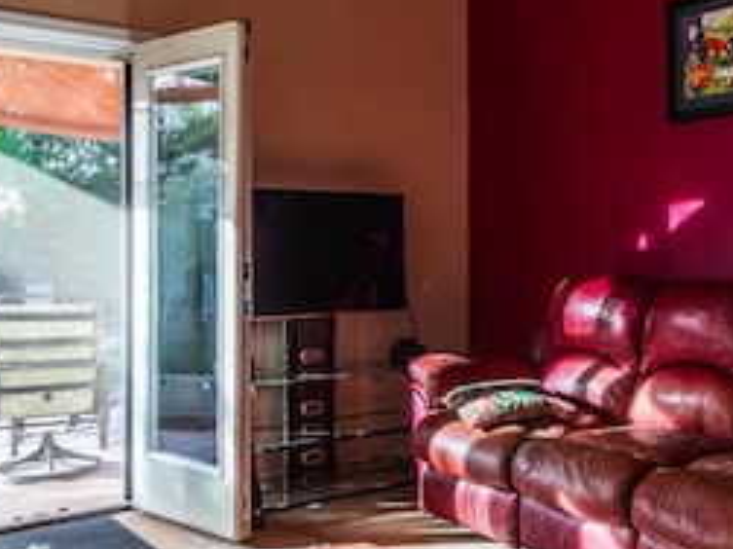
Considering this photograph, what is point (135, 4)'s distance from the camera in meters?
4.41

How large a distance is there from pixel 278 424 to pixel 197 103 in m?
1.60

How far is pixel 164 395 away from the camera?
440 cm

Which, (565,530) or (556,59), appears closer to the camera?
(565,530)

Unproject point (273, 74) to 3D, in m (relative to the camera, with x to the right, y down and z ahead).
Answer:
(-0.44, -1.01, 4.71)

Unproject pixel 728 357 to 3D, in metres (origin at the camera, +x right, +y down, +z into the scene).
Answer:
(1.37, 0.32, 3.31)

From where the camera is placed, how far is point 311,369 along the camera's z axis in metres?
4.56

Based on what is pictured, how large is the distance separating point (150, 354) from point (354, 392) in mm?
1068

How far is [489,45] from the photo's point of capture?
5028 millimetres

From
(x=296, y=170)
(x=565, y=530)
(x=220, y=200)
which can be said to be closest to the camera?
(x=565, y=530)

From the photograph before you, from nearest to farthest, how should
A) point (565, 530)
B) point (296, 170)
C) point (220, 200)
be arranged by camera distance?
point (565, 530), point (220, 200), point (296, 170)

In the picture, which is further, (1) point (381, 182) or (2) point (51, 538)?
(1) point (381, 182)

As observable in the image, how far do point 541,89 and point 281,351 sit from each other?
1.87 m

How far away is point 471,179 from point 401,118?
540mm

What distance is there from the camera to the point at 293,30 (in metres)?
4.75

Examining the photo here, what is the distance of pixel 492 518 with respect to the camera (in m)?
3.51

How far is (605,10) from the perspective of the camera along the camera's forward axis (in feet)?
14.0

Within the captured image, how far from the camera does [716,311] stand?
11.1ft

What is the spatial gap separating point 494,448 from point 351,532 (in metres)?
0.81

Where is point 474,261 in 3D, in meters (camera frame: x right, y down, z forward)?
(0.63, -0.08, 5.20)

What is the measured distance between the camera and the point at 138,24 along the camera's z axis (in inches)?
174

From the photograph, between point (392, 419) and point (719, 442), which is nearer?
point (719, 442)

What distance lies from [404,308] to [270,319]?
29.7 inches
